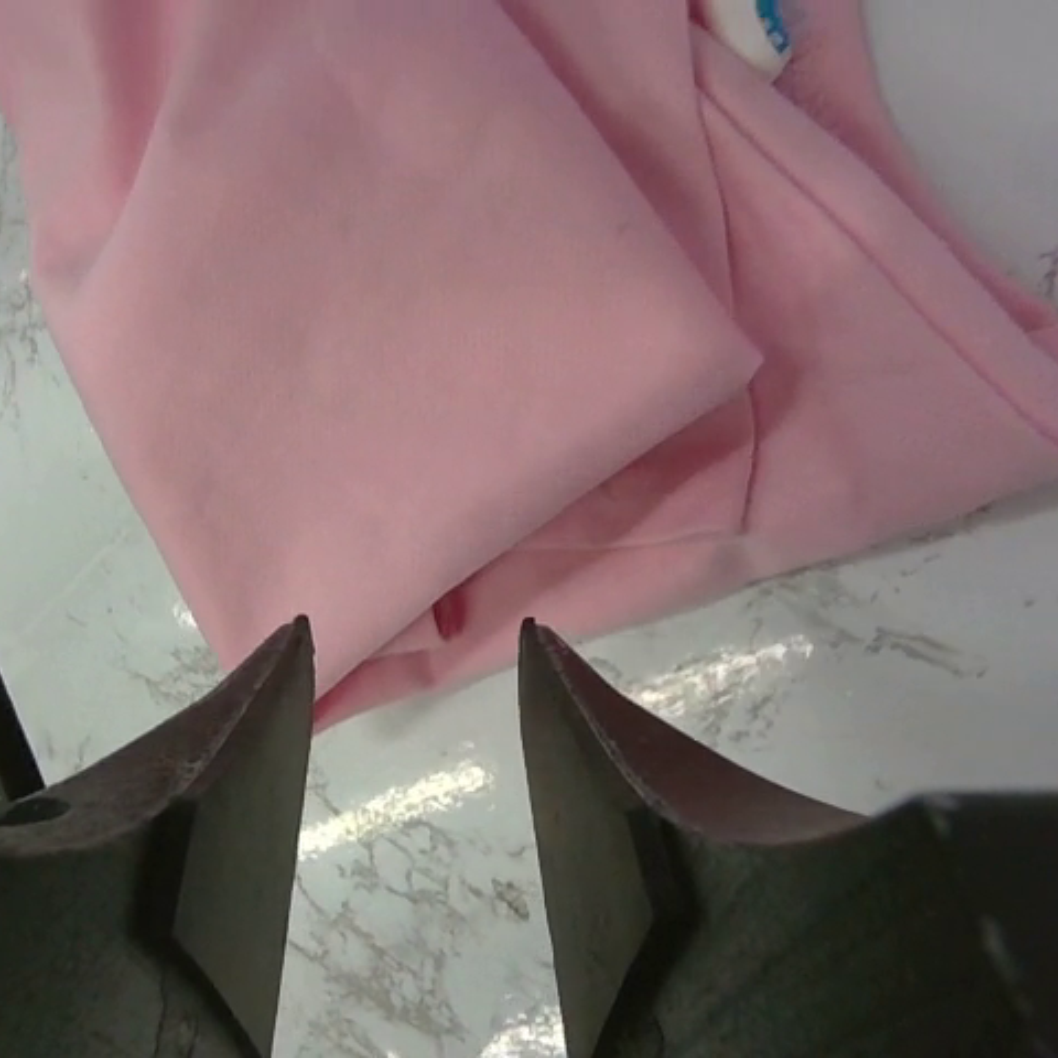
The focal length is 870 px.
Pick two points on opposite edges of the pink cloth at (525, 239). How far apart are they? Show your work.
True span ≈ 18.4 cm
Opposite edges: (76, 384), (890, 123)
Span in pixels = sqrt((890 - 76)^2 + (384 - 123)^2) = 855 px
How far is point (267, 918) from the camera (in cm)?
10.6
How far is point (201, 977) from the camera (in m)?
0.076
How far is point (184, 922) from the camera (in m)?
0.070
